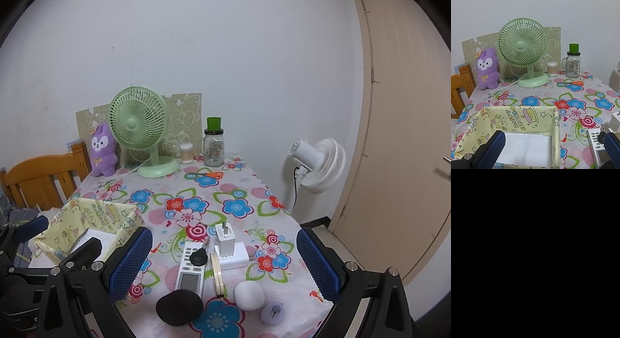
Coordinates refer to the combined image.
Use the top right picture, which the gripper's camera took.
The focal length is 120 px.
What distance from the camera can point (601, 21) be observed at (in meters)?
0.632

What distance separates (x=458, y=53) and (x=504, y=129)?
579mm

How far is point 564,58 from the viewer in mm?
720

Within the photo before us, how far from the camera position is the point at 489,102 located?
0.493m

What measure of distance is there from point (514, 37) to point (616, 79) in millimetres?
886

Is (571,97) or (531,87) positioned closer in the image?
(571,97)

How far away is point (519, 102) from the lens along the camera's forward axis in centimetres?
47.0

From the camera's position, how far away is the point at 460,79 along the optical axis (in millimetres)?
619

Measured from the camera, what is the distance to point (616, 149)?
0.066m

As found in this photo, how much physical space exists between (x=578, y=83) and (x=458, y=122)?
571 millimetres

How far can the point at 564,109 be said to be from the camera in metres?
0.392

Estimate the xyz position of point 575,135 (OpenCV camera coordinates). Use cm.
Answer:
(10.5, 13.7, 28.6)

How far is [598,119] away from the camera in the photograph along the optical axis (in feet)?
1.066

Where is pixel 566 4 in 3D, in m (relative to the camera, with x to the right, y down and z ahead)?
(0.158, -0.480, 0.576)

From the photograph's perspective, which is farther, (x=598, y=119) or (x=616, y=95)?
(x=616, y=95)

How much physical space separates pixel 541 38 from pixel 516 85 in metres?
0.277

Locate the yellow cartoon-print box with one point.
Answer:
(521, 136)

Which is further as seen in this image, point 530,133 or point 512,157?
point 530,133
